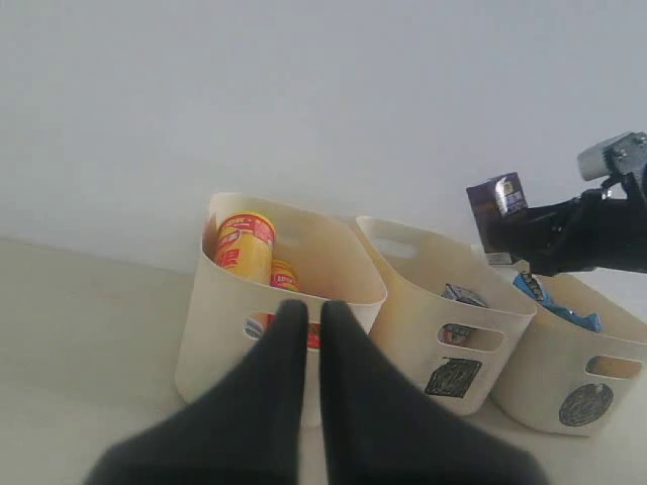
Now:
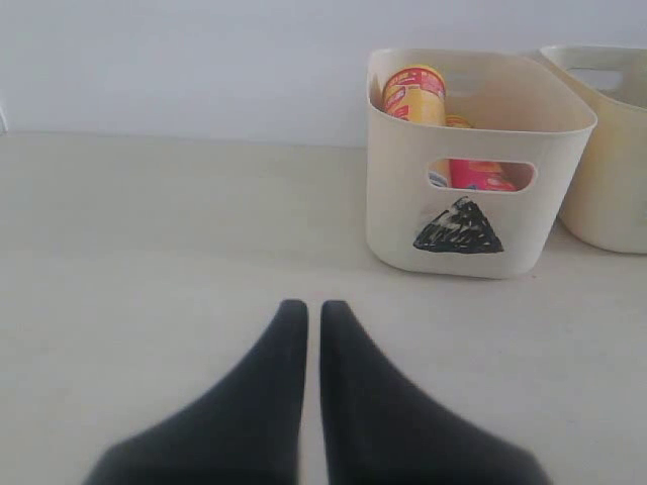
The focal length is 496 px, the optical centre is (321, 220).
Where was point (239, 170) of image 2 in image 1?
[50, 280]
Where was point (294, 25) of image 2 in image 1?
[143, 151]
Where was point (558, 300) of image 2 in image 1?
hidden
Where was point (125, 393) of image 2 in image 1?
out of view
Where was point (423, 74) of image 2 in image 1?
[257, 221]
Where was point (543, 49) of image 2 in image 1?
[358, 218]
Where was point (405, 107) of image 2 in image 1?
[236, 250]
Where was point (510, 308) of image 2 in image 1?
hidden
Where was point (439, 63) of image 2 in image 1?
[272, 213]
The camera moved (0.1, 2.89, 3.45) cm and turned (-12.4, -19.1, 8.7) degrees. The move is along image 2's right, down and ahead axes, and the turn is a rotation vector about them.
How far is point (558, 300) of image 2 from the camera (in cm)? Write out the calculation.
Same point in image 1: hidden, so can't triangulate
Depth ≈ 42.2 cm
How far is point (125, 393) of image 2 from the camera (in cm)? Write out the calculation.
Same point in image 1: out of view, so can't triangulate
Depth ≈ 33.0 cm
